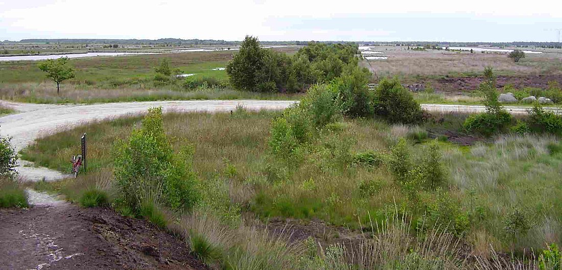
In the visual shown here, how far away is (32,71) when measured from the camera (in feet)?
192

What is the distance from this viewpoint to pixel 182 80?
4425 centimetres

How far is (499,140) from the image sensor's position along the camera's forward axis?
58.2 feet

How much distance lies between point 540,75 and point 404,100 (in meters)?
42.7

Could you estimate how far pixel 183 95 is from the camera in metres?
27.3

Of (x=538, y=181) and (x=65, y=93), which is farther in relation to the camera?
(x=65, y=93)

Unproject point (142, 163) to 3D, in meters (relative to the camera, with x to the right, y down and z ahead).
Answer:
(-2.25, 0.47, 7.93)

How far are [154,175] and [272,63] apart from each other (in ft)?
70.5

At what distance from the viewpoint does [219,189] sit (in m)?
9.85

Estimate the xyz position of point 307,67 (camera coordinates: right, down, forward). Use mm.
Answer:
(1693, -4356, 31531)

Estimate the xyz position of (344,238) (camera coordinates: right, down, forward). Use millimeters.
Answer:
(1181, 1927, 9172)

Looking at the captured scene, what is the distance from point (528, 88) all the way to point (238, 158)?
30.8 meters

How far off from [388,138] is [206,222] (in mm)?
11842

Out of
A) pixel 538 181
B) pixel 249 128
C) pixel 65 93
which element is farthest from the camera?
pixel 65 93

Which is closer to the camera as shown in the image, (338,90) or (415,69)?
(338,90)

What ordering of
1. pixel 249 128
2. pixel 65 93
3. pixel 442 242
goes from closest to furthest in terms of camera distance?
pixel 442 242 → pixel 249 128 → pixel 65 93

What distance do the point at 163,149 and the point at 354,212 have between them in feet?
13.6

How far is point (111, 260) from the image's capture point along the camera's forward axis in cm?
569

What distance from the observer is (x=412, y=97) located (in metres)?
21.9

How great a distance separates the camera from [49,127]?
17.4m

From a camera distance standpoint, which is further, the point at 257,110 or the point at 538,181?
the point at 257,110

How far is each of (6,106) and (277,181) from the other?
54.2 ft

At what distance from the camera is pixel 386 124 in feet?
68.8
